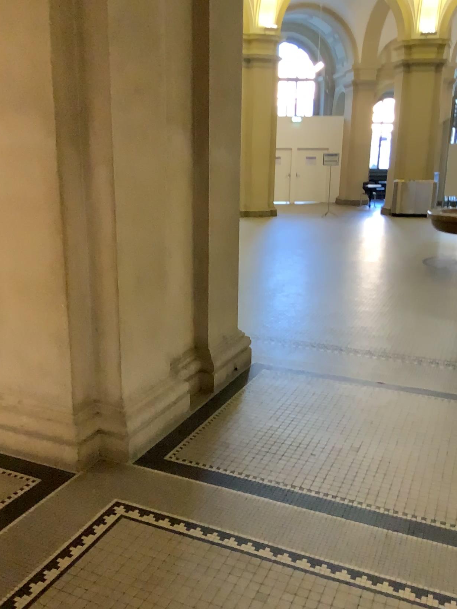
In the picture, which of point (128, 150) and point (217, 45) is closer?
point (128, 150)

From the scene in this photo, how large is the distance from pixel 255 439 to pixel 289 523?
32.9 inches

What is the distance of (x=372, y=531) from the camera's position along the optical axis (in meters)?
2.54

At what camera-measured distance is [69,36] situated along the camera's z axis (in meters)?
2.74

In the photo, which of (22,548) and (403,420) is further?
(403,420)

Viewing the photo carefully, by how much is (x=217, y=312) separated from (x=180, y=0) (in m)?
1.97

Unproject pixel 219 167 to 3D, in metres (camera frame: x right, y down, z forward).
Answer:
(-0.06, -0.92, 3.95)

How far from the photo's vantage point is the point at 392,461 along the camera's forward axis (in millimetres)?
3148

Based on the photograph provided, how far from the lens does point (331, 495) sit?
283 centimetres

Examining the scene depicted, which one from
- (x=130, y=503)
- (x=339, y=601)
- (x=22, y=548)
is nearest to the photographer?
(x=339, y=601)

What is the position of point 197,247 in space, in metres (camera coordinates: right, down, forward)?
(-0.21, -0.38, 3.97)

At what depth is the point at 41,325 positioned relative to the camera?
3.03 meters

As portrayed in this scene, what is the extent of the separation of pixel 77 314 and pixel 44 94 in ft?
3.51

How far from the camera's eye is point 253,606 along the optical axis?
6.87ft

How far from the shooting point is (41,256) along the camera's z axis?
9.63ft

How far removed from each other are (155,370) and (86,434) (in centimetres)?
57

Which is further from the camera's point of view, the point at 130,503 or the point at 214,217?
the point at 214,217

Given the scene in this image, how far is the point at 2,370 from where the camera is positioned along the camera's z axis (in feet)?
10.5

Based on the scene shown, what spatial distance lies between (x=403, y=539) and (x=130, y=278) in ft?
5.86

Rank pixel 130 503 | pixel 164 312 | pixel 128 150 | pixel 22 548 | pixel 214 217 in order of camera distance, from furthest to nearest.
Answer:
pixel 214 217, pixel 164 312, pixel 128 150, pixel 130 503, pixel 22 548

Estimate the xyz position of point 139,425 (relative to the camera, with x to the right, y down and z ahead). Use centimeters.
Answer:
(-49, 67, 323)

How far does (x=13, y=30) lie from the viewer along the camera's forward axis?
2.72 meters

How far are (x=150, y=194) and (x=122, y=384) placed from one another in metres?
1.04
